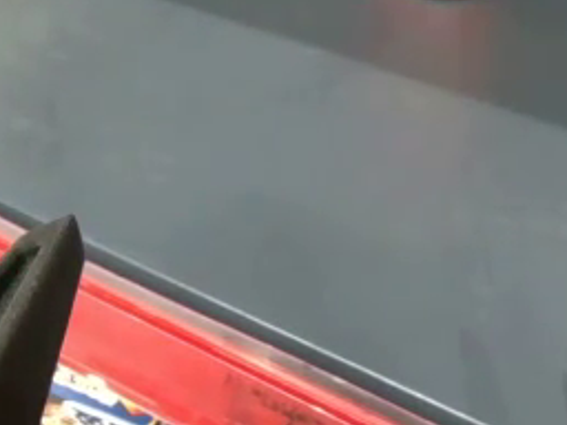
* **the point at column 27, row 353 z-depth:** 9.8 centimeters.
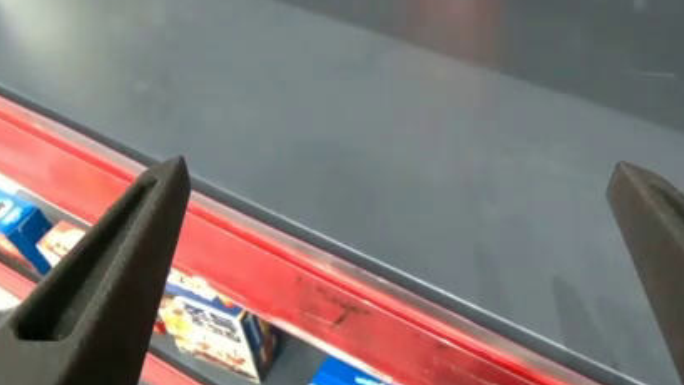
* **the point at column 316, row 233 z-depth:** 24.2 centimeters.
